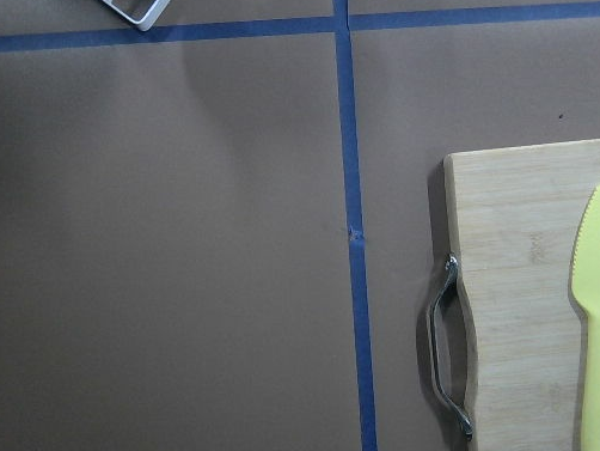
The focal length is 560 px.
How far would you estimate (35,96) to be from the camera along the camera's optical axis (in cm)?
34.1

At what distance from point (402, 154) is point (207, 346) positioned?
0.556 ft

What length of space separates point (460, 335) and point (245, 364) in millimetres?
136

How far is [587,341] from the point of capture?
1.092 feet

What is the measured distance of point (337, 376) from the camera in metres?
0.346

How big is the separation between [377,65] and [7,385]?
300mm

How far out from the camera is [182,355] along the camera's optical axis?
13.50 inches

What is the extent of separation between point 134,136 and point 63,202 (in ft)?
0.191

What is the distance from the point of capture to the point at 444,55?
347mm

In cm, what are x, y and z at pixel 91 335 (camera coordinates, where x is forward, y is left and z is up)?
(34.1, 12.7, -6.7)

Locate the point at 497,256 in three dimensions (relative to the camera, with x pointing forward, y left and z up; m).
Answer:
(0.333, -0.119, -0.019)

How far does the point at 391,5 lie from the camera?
0.347 meters

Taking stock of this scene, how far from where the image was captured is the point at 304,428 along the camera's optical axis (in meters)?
0.345

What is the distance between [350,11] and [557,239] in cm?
18.9

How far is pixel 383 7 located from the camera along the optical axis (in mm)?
346

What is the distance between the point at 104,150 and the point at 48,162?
0.034 m

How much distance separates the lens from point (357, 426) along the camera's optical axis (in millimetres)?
346

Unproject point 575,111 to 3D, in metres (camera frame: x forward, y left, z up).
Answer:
(0.349, -0.174, 0.072)
